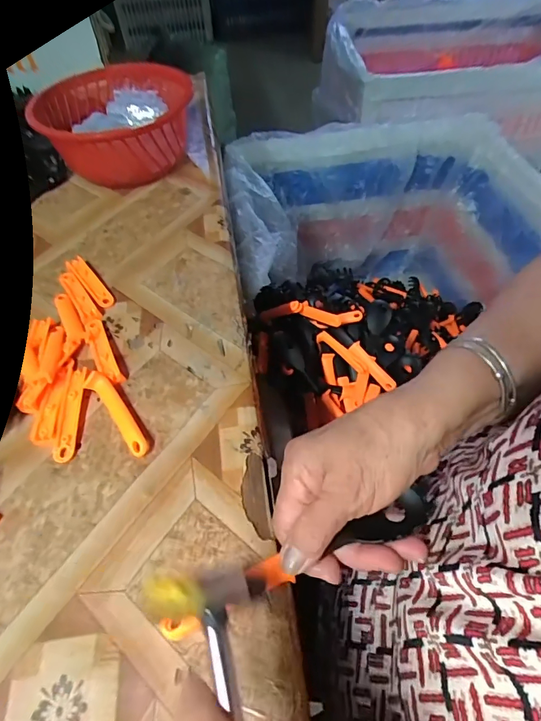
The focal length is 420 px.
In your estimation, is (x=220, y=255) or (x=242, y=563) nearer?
(x=242, y=563)

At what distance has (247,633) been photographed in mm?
233

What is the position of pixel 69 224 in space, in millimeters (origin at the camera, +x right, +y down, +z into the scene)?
(-222, -151, 468)

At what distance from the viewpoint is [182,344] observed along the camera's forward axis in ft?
1.17

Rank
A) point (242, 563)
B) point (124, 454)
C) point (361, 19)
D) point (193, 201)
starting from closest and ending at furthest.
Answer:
point (242, 563) < point (124, 454) < point (193, 201) < point (361, 19)

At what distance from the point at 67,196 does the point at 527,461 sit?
1.741ft

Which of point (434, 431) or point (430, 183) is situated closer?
point (434, 431)

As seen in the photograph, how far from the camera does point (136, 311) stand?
382 mm

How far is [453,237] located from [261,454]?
0.99 meters

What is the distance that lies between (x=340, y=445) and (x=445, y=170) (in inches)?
45.26

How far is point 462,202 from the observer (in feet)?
3.49

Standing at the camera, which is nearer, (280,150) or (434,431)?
(434,431)

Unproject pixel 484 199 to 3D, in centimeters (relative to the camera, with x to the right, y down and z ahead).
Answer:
(52.4, -39.4, 103.8)

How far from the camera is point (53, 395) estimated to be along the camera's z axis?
1.055ft

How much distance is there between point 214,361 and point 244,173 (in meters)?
0.73

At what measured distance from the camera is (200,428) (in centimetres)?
30.8

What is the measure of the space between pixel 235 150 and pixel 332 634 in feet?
3.32

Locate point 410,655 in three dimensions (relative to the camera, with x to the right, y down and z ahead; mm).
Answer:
(76, 161, 232)

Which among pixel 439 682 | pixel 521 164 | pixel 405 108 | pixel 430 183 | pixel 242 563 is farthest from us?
pixel 405 108

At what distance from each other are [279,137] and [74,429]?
3.107 ft

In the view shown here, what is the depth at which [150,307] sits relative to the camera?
1.257ft

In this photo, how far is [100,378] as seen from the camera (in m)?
0.32

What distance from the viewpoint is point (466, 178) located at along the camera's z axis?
1.05m
